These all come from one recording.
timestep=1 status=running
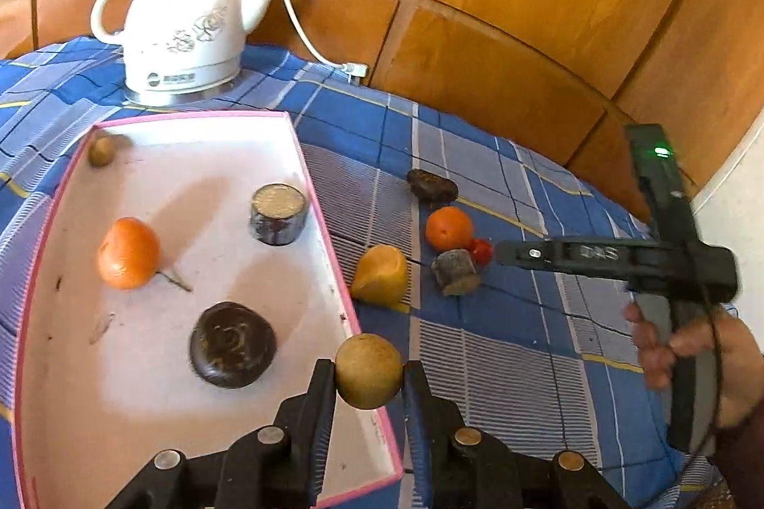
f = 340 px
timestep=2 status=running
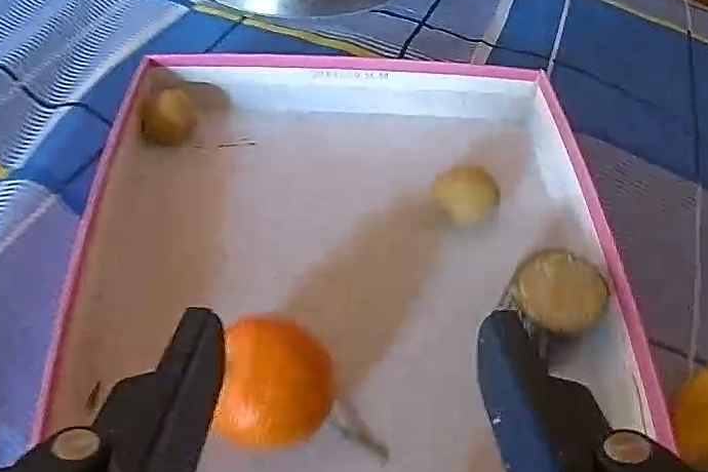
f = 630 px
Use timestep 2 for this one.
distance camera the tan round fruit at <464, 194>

Roughly 256 millimetres

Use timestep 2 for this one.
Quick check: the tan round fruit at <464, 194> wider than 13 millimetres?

Yes

